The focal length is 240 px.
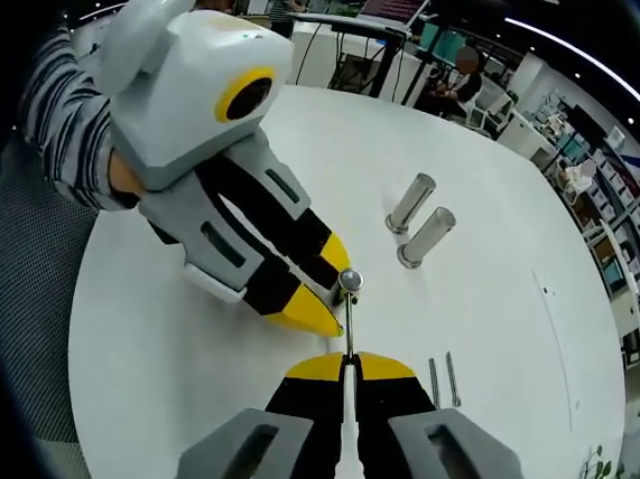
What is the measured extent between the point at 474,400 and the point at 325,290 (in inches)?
6.67

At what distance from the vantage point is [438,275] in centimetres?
20.9

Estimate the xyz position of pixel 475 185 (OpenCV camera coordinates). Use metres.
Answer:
(0.263, -0.097, 0.336)

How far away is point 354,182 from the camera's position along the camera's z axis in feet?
0.855

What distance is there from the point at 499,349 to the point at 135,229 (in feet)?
1.234

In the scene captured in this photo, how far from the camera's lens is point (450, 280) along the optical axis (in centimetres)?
20.9

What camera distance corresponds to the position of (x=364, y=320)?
0.561 feet

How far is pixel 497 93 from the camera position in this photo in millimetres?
1648

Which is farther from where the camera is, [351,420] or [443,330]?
[443,330]

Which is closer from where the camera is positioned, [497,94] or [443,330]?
[443,330]

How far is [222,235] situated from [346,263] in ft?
0.249

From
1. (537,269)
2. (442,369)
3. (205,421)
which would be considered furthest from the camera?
(537,269)

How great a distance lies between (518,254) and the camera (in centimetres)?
26.1

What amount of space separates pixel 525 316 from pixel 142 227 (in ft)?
1.419

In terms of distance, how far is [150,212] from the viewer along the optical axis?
8.3 cm

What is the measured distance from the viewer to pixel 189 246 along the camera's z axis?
9.1 cm

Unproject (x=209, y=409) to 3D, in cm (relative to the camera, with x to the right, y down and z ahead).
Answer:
(-7.5, 10.9, 11.3)

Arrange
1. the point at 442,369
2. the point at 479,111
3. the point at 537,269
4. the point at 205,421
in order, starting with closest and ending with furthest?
the point at 205,421, the point at 442,369, the point at 537,269, the point at 479,111

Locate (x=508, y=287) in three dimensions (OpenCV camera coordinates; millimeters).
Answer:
(230, 57, 221)

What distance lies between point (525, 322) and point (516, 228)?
0.179 meters

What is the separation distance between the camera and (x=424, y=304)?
0.188 meters

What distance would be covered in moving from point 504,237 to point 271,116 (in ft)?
1.285

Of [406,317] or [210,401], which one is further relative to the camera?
[406,317]
